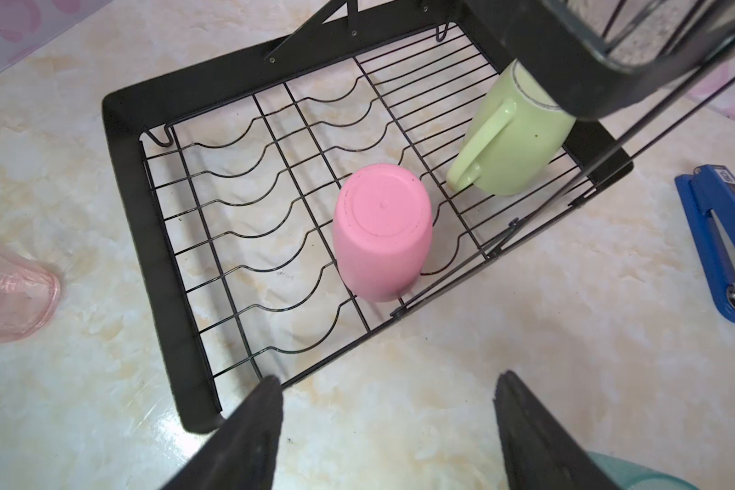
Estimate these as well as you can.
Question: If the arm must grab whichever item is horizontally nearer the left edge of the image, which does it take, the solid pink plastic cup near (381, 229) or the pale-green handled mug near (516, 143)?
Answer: The solid pink plastic cup

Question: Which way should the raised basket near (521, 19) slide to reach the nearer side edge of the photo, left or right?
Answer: Right

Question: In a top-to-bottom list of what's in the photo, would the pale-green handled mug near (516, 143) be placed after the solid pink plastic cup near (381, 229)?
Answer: No

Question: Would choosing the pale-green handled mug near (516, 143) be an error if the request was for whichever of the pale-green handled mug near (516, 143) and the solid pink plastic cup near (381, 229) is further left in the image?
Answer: Yes

